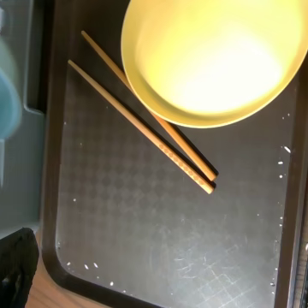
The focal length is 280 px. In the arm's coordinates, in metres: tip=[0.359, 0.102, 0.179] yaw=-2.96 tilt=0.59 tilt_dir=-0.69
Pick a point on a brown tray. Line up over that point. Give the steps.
Brown tray: pixel (173, 223)
Going straight down, the gripper lands at: (247, 191)
Error right in the image ~ -0.077 m
Error up in the image ~ -0.039 m
Image right, in the arm's axes = (cos(yaw), sin(yaw)) = (cos(-2.96), sin(-2.96)) = (-0.984, -0.181)
Image up, in the arm's axes = (-sin(yaw), cos(yaw)) = (0.181, -0.984)
Move = error right * image right + error up * image up = -0.077 * (-0.984, -0.181) + (-0.039) * (0.181, -0.984) = (0.069, 0.052) m
New position = tip + move = (0.359, 0.102) + (0.069, 0.052) = (0.428, 0.154) m
Distance to move = sqrt(0.069**2 + 0.052**2) = 0.086 m
Lined up before moving (within 0.02 m)? 0.086 >= 0.02, so no
